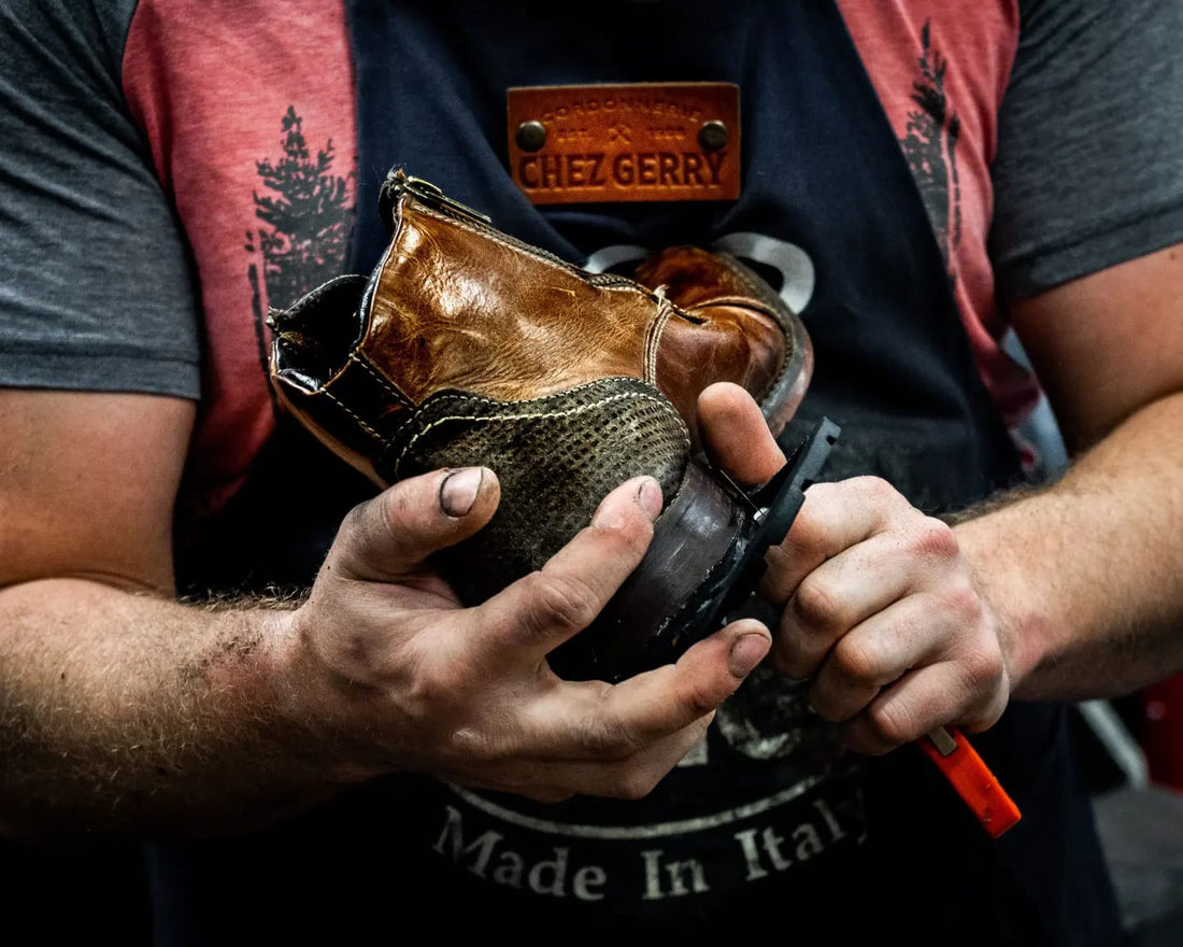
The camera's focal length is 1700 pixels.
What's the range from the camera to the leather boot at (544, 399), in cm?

around 55.2 centimeters

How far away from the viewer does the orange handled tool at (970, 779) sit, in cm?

around 60.2 centimeters

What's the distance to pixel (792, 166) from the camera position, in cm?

around 70.1 centimeters

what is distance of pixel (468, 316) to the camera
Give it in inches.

around 21.8 inches

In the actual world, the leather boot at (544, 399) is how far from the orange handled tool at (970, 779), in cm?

around 20.6 centimeters

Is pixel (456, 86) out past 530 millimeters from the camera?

yes

